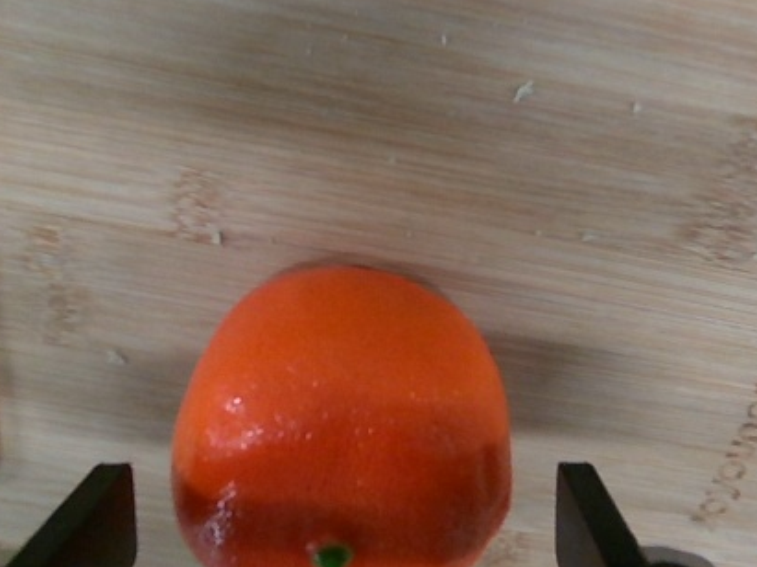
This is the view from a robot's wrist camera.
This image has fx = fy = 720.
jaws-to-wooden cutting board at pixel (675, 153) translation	right 7.5 centimeters, up 7.5 centimeters and forward 0.4 centimeters
